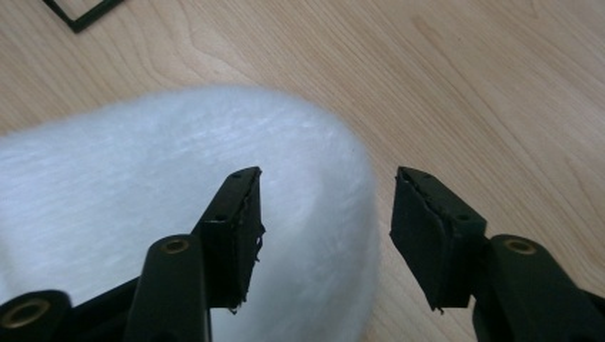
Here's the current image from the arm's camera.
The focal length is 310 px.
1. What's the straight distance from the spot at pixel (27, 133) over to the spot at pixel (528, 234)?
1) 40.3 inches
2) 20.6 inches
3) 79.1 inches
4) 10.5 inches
4) 10.5 inches
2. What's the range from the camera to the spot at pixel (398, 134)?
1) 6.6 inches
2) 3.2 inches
1) 6.6 inches
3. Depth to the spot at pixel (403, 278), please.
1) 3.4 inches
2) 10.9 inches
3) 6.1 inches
3) 6.1 inches
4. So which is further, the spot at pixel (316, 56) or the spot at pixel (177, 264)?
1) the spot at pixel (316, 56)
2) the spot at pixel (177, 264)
1) the spot at pixel (316, 56)
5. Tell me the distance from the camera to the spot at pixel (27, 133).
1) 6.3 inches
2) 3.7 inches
1) 6.3 inches
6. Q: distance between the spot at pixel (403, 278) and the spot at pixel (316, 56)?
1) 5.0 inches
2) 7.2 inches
1) 5.0 inches
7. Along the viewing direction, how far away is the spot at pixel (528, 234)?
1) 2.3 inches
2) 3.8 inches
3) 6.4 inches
3) 6.4 inches
